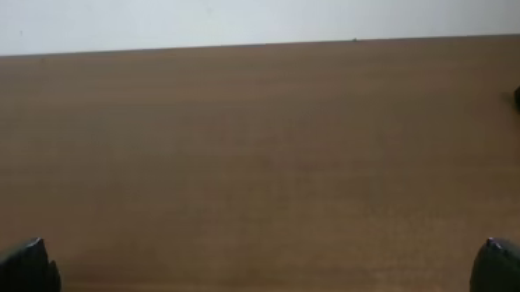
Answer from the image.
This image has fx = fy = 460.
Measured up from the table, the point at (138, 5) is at 64 millimeters.
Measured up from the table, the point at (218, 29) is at 24 millimeters.
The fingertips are 171 millimeters off the table.
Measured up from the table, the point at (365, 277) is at 0 millimeters.
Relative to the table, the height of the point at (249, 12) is 47 millimeters.
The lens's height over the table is 248 millimeters.
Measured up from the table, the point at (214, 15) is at 44 millimeters.
